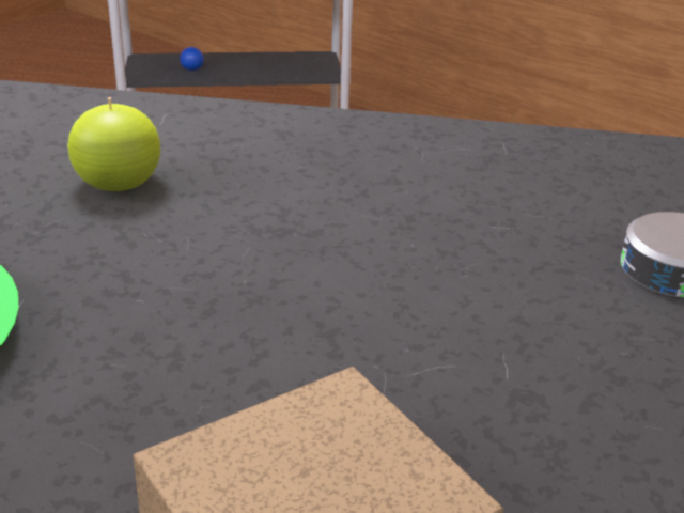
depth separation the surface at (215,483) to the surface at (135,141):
33 cm.
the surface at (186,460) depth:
50 cm.
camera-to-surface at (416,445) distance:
52 cm.
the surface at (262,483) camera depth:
49 cm.
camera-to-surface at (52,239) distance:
79 cm.
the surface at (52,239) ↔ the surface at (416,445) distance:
40 cm.
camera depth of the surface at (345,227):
82 cm.
